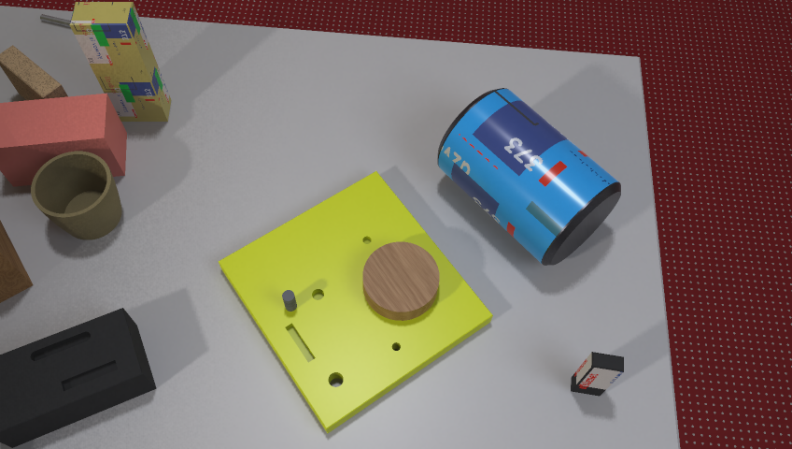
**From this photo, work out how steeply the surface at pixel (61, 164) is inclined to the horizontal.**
About 86°.

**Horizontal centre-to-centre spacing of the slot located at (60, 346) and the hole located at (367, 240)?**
About 8 inches.

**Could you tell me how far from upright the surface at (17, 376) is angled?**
About 90°.

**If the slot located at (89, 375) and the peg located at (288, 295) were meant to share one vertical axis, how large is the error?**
About 5 inches.

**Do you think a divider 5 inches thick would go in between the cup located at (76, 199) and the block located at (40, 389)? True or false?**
False.

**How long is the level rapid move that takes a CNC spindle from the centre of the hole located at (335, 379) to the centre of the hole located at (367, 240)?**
About 4 inches.

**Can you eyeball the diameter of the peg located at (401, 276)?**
About 2 inches.

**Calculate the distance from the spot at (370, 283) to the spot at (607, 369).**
About 6 inches.

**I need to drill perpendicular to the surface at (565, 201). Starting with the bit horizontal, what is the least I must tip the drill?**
About 65°.

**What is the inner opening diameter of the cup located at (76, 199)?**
About 2 inches.

